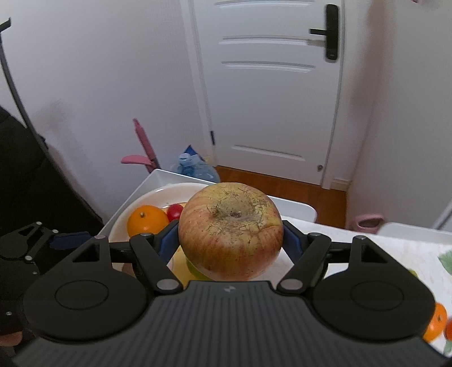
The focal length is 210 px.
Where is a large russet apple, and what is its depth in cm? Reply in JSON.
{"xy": [229, 224], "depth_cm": 10.5}
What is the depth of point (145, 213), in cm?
25.7
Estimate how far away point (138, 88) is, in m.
0.799
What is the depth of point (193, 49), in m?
1.017
